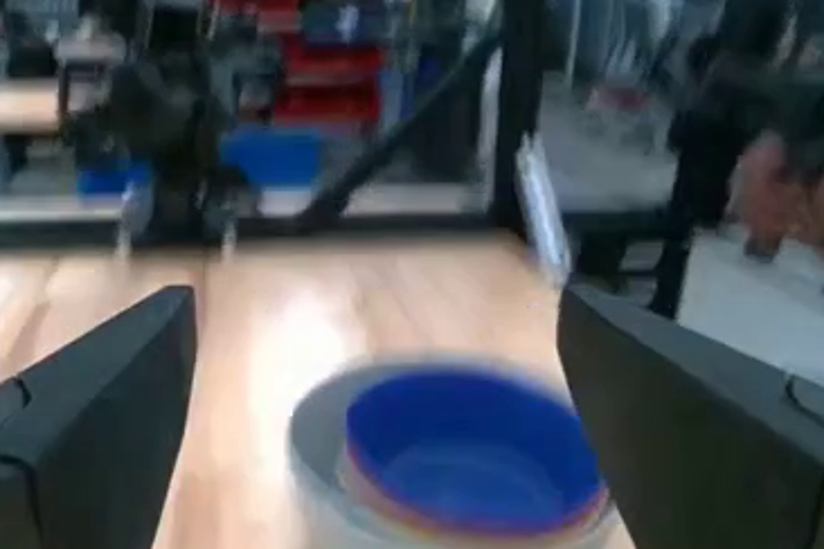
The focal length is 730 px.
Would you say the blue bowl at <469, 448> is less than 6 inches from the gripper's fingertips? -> No
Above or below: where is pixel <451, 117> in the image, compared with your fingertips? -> Above
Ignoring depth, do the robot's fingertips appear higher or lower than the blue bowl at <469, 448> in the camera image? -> Higher
